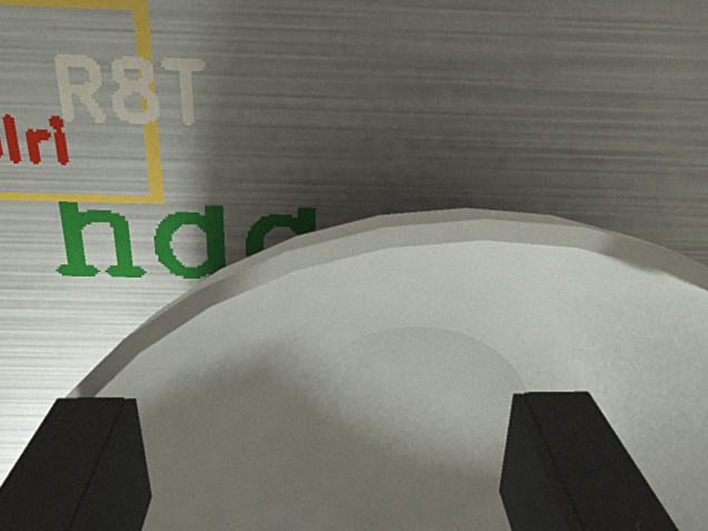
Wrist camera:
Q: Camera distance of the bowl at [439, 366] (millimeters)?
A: Roughly 157 mm from the viewpoint.
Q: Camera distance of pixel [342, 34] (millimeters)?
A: Roughly 129 mm from the viewpoint.
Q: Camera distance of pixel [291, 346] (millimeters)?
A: Roughly 151 mm from the viewpoint.
